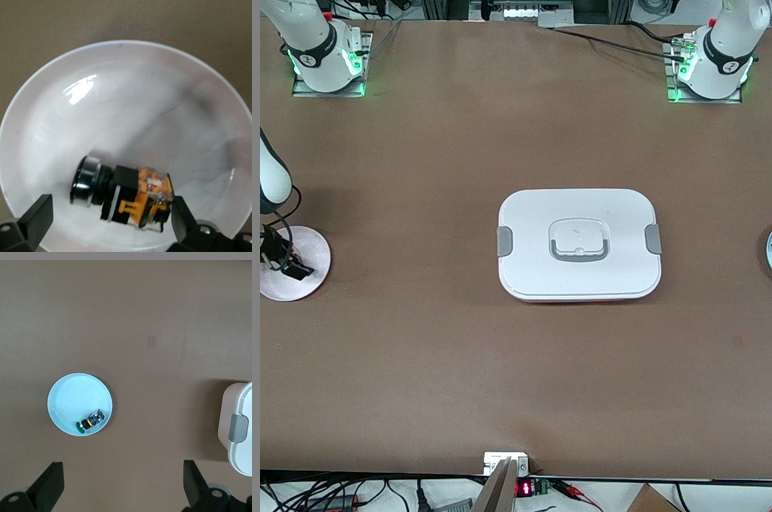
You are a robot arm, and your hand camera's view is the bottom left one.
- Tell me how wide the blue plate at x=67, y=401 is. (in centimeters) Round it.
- In reality, the blue plate at x=67, y=401 is 19 centimeters wide.
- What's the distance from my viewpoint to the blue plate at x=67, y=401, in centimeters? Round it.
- Along the camera's viewing axis, the blue plate at x=67, y=401 is 59 centimeters out.
